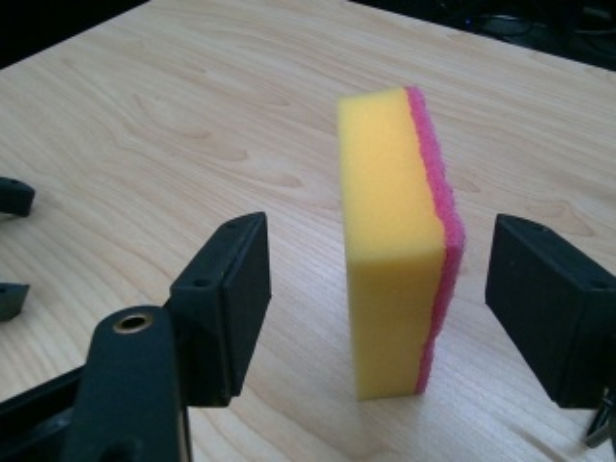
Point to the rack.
No rack in view, so I can't say.
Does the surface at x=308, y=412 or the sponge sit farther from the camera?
The surface at x=308, y=412.
